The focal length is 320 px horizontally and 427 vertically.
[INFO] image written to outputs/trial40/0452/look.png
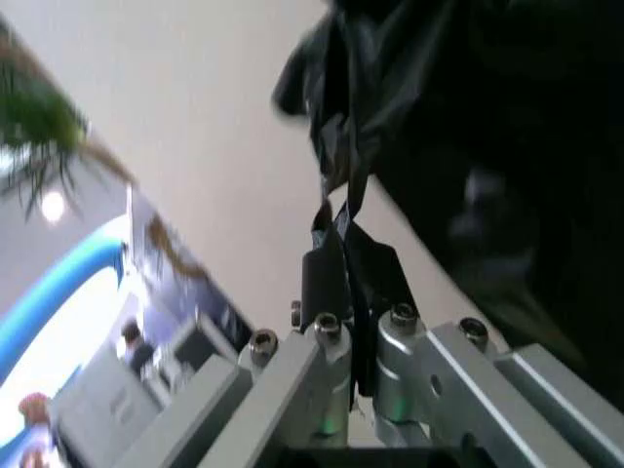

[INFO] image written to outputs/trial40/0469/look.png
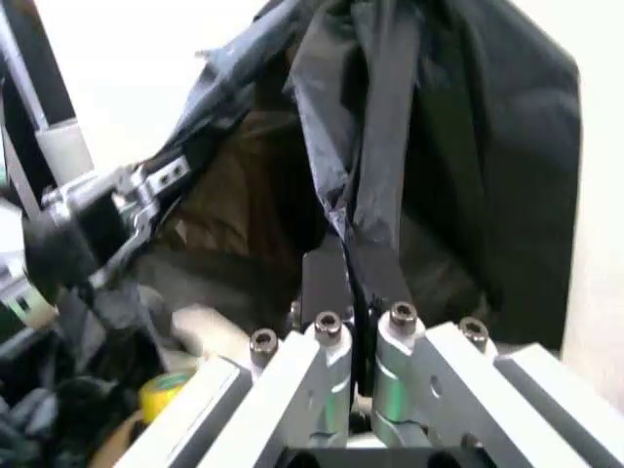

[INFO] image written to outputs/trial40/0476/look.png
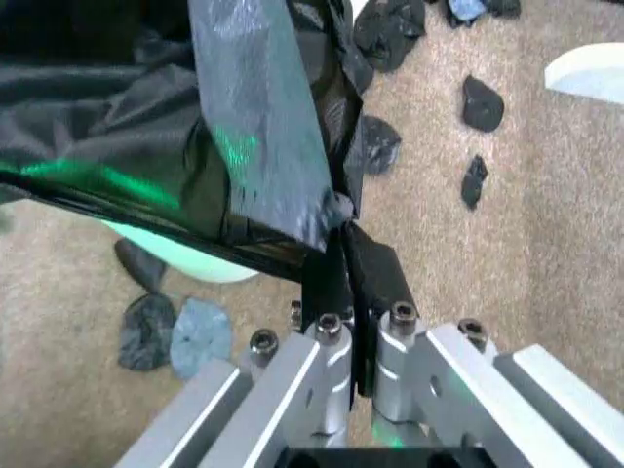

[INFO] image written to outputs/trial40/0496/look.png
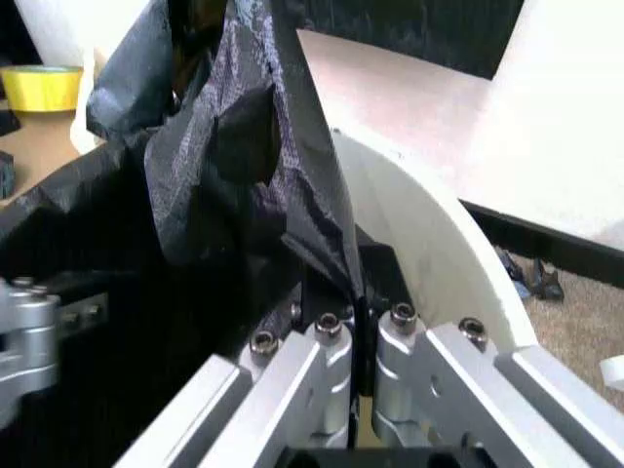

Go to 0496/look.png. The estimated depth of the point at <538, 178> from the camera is forty-five centimetres.
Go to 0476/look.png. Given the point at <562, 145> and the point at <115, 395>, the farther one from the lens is the point at <562, 145>.
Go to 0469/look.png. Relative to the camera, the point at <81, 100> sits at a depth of fifty-seven centimetres.
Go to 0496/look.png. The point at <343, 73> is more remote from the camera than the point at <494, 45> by twelve centimetres.
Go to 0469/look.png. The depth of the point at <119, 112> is fifty-five centimetres.
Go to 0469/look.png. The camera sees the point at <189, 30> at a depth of forty-five centimetres.
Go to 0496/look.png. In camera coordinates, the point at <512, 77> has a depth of thirty-nine centimetres.
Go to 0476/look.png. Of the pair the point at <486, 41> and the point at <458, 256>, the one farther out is the point at <486, 41>.
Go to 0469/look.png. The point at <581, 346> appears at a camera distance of forty-three centimetres.
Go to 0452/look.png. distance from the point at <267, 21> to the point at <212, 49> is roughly ten centimetres
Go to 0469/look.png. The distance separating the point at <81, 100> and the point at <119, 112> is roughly nine centimetres.
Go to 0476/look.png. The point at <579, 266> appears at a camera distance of thirty-eight centimetres.
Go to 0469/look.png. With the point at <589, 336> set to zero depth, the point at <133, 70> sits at eight centimetres.
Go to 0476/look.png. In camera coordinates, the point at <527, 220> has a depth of thirty-nine centimetres.
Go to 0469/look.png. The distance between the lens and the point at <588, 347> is forty-three centimetres.
